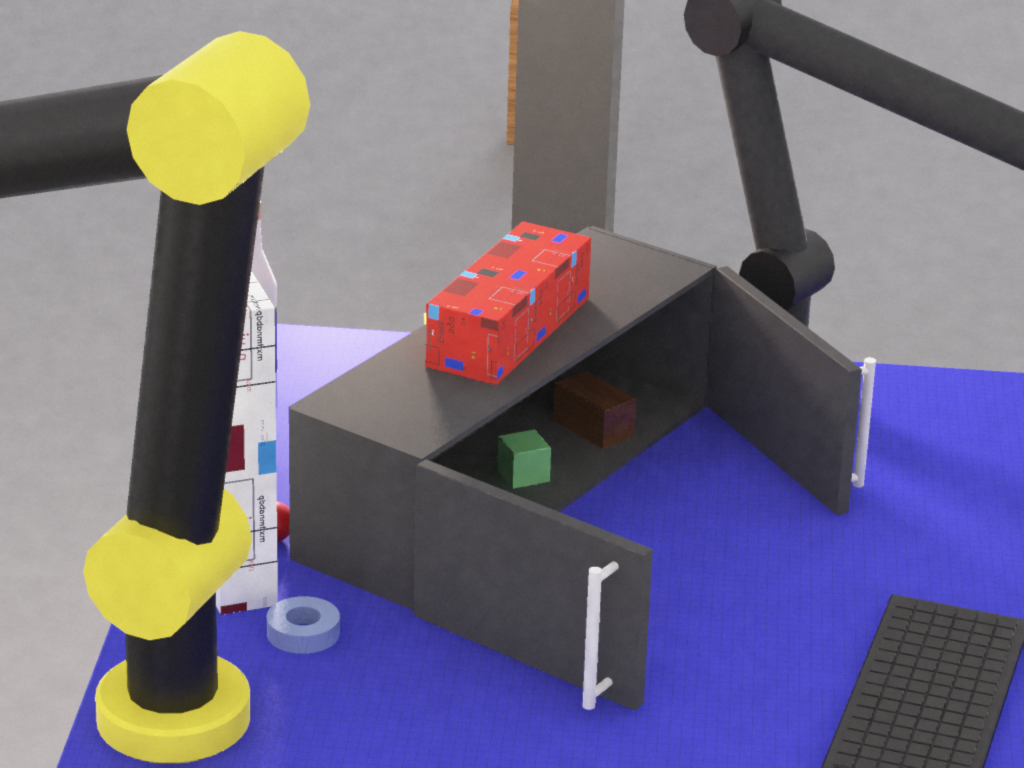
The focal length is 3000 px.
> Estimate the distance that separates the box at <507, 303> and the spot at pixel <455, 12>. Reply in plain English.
Going straight from the box at <507, 303> to the spot at pixel <455, 12> covers 3.75 m.
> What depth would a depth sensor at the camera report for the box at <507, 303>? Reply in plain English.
From the viewpoint of this photo, the box at <507, 303> is 2.82 m away.
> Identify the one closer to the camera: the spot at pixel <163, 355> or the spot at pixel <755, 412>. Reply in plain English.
The spot at pixel <163, 355> and the spot at pixel <755, 412> differ in depth, and the closer of them is the spot at pixel <163, 355>.
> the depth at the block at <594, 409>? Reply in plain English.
The z-distance from the camera to the block at <594, 409> is 3.03 m.
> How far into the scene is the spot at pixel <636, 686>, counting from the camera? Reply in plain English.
The image puts the spot at pixel <636, 686> at a depth of 2.63 m.
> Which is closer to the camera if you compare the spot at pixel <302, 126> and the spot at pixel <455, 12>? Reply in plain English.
Out of the spot at pixel <302, 126> and the spot at pixel <455, 12>, closest to the camera is the spot at pixel <302, 126>.
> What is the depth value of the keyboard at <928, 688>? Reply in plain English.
Looking through the camera, the keyboard at <928, 688> is about 2.66 m away.
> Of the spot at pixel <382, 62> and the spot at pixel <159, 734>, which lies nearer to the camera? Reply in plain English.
Looking at the spot at pixel <382, 62> and the spot at pixel <159, 734>, the camera sits closer to the spot at pixel <159, 734>.
